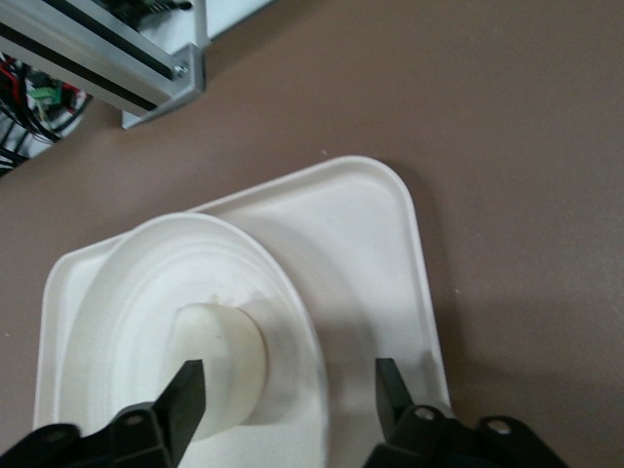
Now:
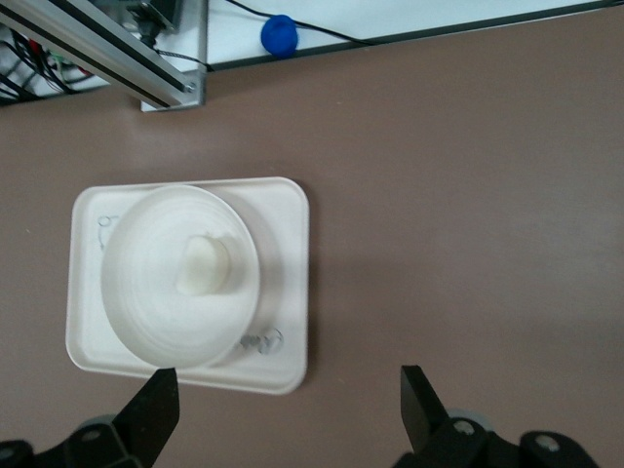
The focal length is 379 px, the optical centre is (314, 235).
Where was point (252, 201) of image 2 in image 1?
[294, 220]
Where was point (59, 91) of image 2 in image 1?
[49, 143]
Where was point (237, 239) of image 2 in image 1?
[275, 301]
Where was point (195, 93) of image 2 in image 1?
[188, 75]
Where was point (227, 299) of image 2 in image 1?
[270, 433]
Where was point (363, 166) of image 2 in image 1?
[522, 86]
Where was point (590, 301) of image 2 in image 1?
out of view
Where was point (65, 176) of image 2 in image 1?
[44, 248]
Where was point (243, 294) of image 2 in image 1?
[302, 417]
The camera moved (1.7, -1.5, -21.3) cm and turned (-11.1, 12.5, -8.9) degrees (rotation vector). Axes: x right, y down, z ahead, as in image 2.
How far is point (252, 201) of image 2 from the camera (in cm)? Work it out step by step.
Same point in image 1: (294, 220)
Lens distortion: small
With the camera's turn undone = (294, 220) rotated by (11.1, -12.5, 8.9) degrees = (216, 133)
Shift in y = 133 - 201 = -68 px
Pixels from centre = 133 - 235 = -102 px
Depth = (focal length * move down - pixels from centre * move ahead) / shift = (379 * (-1.5) - (-102) * (-21.3)) / (-68) = (-568.5 - 2172.6) / (-68) = -2741.1 / (-68) = 40.3 cm
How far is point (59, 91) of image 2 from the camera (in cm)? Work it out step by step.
Same point in image 1: (49, 143)
Lens distortion: small
With the camera's turn undone = (49, 143) rotated by (11.1, -12.5, 8.9) degrees = (-103, -33)
Shift in x = -103 - 59 = -162 px
Pixels from centre = -103 - 314 = -417 px
Depth = (focal length * move right - pixels from centre * move ahead) / shift = (379 * 1.7 - (-417) * (-21.3)) / (-162) = (644.3 - 8882.1) / (-162) = -8237.8 / (-162) = 50.9 cm
